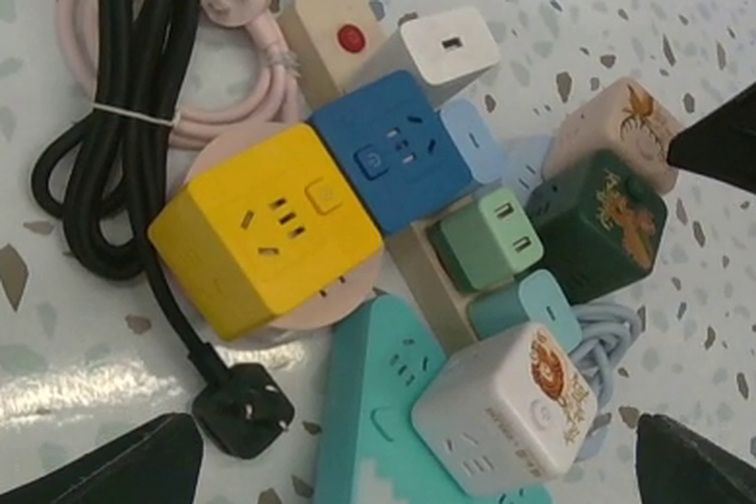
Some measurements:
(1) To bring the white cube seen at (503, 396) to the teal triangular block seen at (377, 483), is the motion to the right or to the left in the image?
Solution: left
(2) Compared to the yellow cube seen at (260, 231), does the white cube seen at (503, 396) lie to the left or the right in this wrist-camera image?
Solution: right
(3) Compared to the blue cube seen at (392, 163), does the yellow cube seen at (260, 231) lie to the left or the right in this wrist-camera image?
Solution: left
